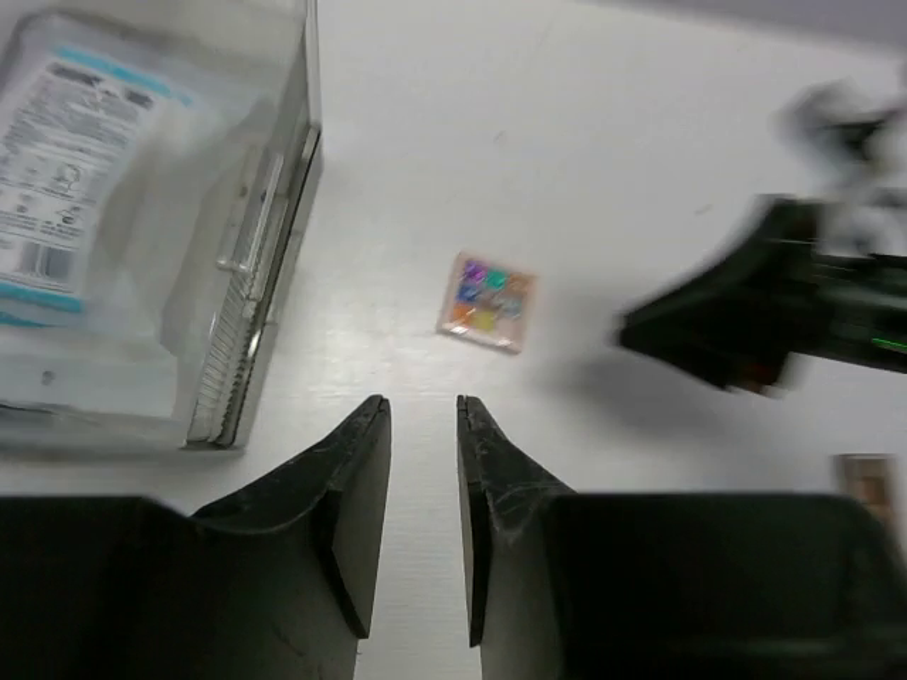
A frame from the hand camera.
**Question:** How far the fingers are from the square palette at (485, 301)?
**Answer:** About 12.8 inches

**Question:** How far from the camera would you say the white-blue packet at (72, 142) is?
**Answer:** About 9.5 inches

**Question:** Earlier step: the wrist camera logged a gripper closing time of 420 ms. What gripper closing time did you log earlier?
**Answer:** The gripper closing time I logged was 420 ms.

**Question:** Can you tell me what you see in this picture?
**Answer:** I see a small square item with colorful spots on a white surface, a clear container holding a white and blue packet, my dark gripper fingers, and another dark, blurry gripper-like object on the right.

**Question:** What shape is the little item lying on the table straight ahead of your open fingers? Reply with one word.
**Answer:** Square

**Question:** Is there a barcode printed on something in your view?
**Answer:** Yes, there is.

